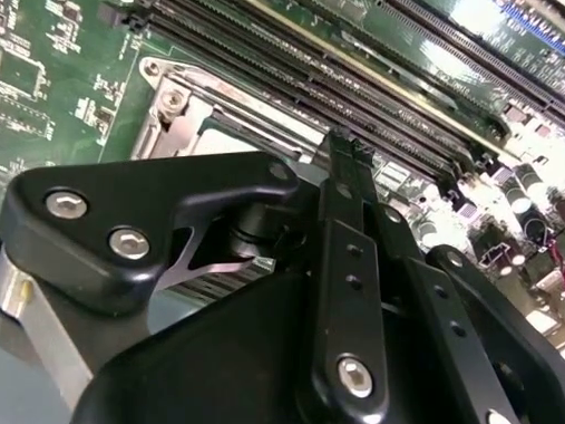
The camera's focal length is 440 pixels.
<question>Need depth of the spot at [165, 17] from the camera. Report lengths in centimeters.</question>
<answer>15.4 centimeters</answer>
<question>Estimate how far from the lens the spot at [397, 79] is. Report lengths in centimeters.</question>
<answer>13.6 centimeters</answer>
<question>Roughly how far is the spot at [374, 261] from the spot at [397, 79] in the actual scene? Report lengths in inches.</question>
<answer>2.8 inches</answer>
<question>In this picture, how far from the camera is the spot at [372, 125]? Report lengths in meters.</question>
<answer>0.175 meters</answer>
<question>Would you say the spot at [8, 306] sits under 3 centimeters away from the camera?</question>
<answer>no</answer>
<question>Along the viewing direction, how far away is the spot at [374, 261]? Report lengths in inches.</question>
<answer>3.6 inches</answer>
